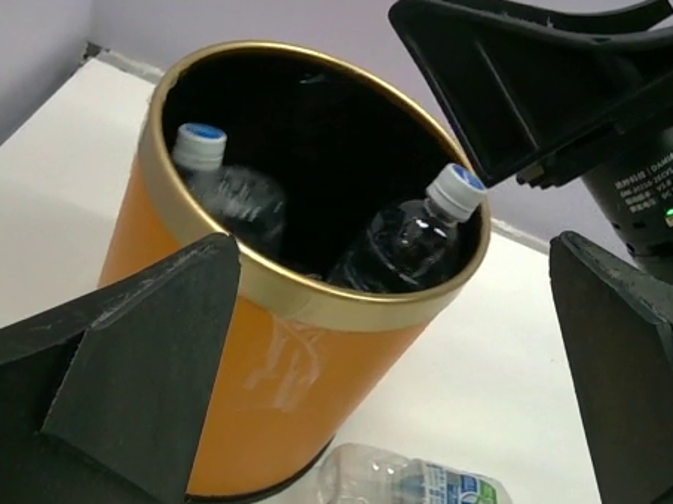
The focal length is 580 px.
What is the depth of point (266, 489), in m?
0.443
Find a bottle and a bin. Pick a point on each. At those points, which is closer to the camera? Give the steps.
Bottle: pixel (416, 498), depth ≈ 43.7 cm
Bin: pixel (235, 364), depth ≈ 31.3 cm
Depths: 31.3 < 43.7
Answer: bin
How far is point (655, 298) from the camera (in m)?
0.099
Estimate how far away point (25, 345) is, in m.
0.077
